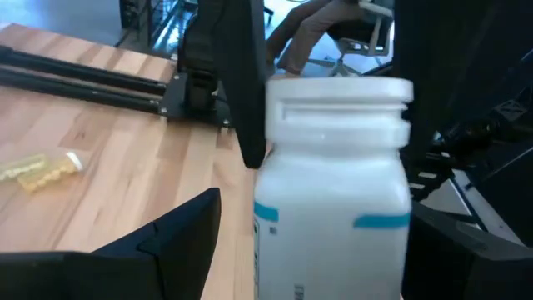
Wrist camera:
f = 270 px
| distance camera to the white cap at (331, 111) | 6.5 cm |
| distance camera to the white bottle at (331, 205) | 6.6 cm |
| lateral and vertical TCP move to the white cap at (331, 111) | right 0.5 cm, up 4.3 cm |
